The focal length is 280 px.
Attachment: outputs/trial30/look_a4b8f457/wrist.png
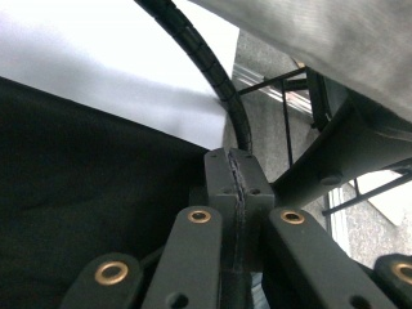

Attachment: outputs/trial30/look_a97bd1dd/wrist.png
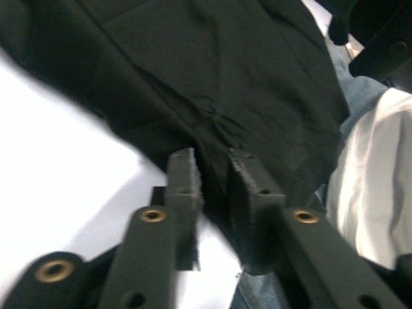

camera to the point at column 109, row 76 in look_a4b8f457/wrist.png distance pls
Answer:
0.137 metres
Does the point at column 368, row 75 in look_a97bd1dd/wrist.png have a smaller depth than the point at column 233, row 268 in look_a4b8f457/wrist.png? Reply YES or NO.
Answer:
NO
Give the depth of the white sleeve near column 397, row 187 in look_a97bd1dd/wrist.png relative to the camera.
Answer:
0.256 metres
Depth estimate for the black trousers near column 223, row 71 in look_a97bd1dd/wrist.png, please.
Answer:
0.134 metres
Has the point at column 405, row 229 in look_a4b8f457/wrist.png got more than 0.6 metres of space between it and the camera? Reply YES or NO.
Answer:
YES
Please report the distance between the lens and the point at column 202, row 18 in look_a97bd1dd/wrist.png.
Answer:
0.136 metres
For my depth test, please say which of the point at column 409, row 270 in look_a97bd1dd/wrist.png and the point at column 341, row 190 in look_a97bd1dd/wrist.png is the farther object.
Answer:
the point at column 341, row 190 in look_a97bd1dd/wrist.png
